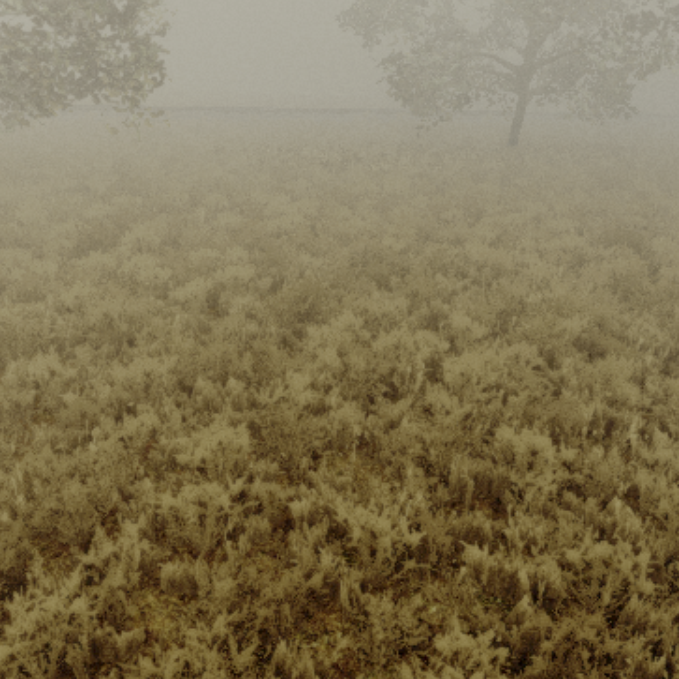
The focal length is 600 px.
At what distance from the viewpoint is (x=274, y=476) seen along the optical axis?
5.37 meters

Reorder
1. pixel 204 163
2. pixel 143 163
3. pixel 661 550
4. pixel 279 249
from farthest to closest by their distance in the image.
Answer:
pixel 204 163
pixel 143 163
pixel 279 249
pixel 661 550

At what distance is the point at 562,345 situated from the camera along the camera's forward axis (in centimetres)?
775

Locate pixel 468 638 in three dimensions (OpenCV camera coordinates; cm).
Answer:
(74, 173, 371)

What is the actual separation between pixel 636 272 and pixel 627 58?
613 inches

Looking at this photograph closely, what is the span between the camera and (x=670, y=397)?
704 cm

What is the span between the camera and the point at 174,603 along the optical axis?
4251 millimetres

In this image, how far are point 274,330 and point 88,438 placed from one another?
269 centimetres

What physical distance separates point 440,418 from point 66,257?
297 inches

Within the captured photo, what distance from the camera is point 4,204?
499 inches

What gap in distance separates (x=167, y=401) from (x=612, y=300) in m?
7.00

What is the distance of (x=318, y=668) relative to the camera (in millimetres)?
3663

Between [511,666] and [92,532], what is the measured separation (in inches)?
125

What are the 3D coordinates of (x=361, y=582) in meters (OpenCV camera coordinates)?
(0.14, 1.65, 4.30)

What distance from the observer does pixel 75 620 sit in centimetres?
370

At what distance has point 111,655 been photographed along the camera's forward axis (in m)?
3.81

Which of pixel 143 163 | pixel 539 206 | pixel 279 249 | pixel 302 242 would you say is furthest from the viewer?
pixel 143 163

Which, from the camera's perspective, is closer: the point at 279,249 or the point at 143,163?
the point at 279,249

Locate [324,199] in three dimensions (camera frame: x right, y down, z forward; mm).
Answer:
(-393, -3467, 14371)

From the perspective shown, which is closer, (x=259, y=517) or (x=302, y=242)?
(x=259, y=517)

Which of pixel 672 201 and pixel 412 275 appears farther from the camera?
pixel 672 201

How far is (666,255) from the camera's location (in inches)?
464

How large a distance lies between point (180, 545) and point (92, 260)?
614 centimetres
